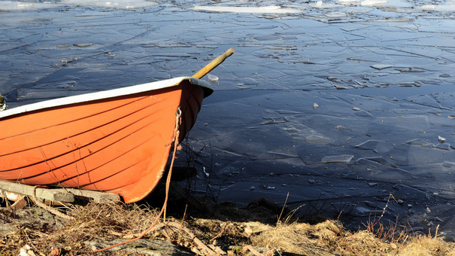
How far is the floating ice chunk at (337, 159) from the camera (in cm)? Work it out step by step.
Endpoints: (321, 159), (352, 159)
Physical size ~ 28.5 cm
Size in pixels = 352 - 321 = 31 px
Focal length ~ 510 px
Depth = focal length * physical size / size in pixels = 510 * 28.5 / 31 = 468.9 cm
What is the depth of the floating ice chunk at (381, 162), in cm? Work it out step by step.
Endpoints: (365, 157), (397, 167)
Physical size ~ 30.3 cm
Size in pixels = sqrt((397 - 365)**2 + (167 - 157)**2) = 34 px
Depth = focal length * physical size / size in pixels = 510 * 30.3 / 34 = 454.5 cm
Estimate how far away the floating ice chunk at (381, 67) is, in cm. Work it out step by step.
Endpoints: (369, 66), (393, 66)
Physical size ~ 33.5 cm
Size in pixels = 393 - 369 = 24 px
Depth = focal length * physical size / size in pixels = 510 * 33.5 / 24 = 711.9 cm
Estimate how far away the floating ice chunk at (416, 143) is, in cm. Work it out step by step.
Endpoints: (406, 141), (428, 143)
Physical size ~ 21.4 cm
Size in pixels = sqrt((428 - 406)**2 + (143 - 141)**2) = 22 px
Depth = focal length * physical size / size in pixels = 510 * 21.4 / 22 = 496.1 cm
